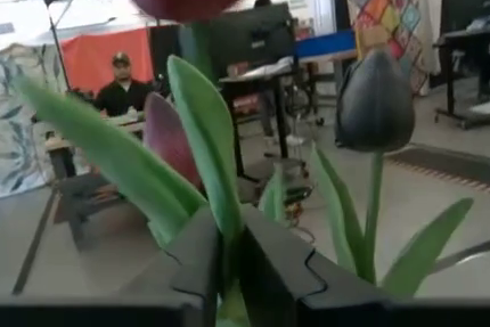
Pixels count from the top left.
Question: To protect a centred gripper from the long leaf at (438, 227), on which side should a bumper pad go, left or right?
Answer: Right.

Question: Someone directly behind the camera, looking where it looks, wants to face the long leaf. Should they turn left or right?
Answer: Right.

